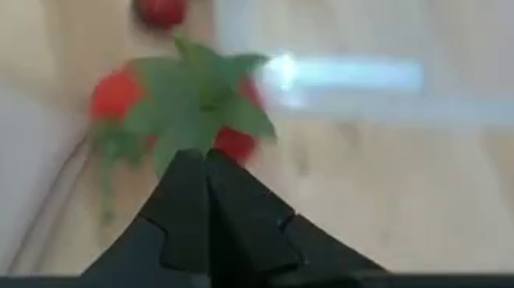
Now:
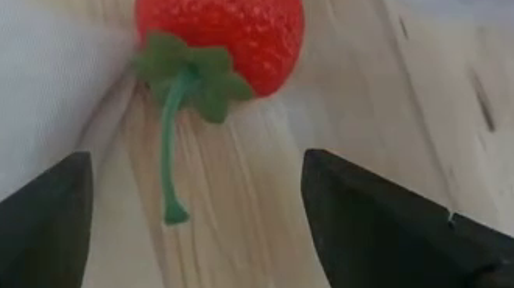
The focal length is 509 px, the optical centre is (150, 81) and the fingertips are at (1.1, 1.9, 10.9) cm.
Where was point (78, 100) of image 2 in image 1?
[54, 157]
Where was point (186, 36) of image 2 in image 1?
[114, 118]
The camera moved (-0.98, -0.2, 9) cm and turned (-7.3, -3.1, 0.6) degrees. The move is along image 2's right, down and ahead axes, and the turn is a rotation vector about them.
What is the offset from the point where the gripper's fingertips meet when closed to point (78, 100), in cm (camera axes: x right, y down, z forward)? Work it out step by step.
Same point in image 1: (54, 157)
Lens distortion: small
Corrected for the turn = (54, 157) rotated by (7.3, 3.1, -0.6) degrees = (84, 92)
Shift in y = 92 - 100 = -8 px, too small to triangulate
Depth ≈ 12.6 cm
Right of the camera = (x - centre x) · depth / focal length = (78 - 150) · 12.6 / 509 = -1.8 cm
Down from the camera = (y - centre y) · depth / focal length = (100 - 81) · 12.6 / 509 = 0.5 cm
Offset = (right, down, depth) - fingertips = (-1.8, 0.5, 12.6) - (1.1, 1.9, 10.9) = (-2.9, -1.4, 1.7) cm
Between the fingers? no
